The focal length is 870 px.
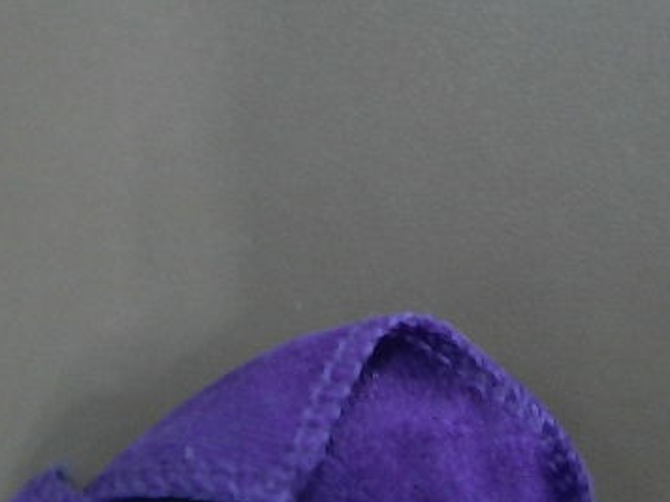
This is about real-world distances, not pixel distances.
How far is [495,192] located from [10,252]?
0.095 m

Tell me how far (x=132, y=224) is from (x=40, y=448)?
0.047m

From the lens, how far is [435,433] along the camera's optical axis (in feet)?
0.498

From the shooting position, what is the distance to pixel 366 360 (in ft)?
0.501

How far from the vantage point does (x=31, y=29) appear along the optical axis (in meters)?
0.174

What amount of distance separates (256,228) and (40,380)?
0.170 ft

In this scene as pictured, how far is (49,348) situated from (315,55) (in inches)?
3.03

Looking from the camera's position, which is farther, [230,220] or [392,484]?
[230,220]

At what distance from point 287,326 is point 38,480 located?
0.051 m

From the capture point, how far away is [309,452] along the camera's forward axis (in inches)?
5.68

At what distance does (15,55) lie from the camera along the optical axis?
0.175 metres

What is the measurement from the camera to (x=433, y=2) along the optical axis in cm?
16.5

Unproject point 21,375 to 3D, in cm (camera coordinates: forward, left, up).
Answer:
(17.7, 6.1, -2.4)

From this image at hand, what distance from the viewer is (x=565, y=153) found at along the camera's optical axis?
0.534 feet

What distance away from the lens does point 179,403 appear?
17.3 centimetres

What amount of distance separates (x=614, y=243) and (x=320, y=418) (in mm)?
65

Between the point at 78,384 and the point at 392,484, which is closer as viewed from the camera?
the point at 392,484

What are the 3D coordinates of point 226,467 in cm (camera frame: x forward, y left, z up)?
(14.4, 1.7, -3.5)

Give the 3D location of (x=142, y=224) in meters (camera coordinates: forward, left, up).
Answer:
(0.173, 0.037, 0.005)

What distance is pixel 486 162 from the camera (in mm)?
164
